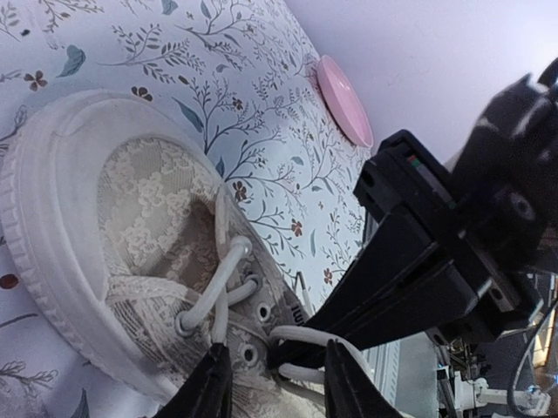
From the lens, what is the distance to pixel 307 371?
0.321 feet

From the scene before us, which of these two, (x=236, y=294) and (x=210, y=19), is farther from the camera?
(x=210, y=19)

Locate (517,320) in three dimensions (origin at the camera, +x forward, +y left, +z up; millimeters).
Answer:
(88, -98, -47)

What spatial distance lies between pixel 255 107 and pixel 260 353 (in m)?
0.228

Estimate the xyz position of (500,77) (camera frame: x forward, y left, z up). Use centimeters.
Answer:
(52.4, -53.1, 30.4)

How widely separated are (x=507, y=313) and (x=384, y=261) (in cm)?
6.4

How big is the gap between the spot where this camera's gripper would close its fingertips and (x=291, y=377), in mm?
15

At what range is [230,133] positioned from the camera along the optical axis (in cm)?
22.9

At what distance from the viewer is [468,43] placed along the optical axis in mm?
507

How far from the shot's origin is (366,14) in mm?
550

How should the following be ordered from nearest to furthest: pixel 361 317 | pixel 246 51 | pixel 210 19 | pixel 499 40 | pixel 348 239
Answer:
pixel 361 317 < pixel 210 19 < pixel 246 51 < pixel 348 239 < pixel 499 40

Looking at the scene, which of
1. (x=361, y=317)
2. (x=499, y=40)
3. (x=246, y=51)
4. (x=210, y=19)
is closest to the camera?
(x=361, y=317)

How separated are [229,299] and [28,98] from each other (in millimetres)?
132

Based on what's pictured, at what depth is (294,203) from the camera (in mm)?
276

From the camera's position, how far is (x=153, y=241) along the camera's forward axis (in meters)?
0.103

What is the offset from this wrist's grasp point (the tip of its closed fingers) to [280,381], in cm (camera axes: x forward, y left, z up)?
(1.1, -0.1, -1.9)

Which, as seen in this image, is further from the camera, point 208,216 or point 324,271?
point 324,271

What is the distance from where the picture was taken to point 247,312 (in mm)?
114

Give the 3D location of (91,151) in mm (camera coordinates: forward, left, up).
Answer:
(76, 55, 16)

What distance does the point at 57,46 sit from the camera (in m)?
0.118

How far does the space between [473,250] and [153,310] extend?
0.371 ft

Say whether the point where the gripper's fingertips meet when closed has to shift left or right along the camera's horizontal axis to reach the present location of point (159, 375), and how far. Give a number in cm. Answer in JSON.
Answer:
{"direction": "left", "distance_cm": 3.6}

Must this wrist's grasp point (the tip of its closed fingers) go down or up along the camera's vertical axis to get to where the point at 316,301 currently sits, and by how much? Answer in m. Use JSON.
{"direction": "down", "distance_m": 0.034}

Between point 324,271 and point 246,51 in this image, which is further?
point 246,51

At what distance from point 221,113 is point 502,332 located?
9.14 inches

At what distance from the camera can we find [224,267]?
0.104 meters

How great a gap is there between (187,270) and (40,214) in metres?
0.060
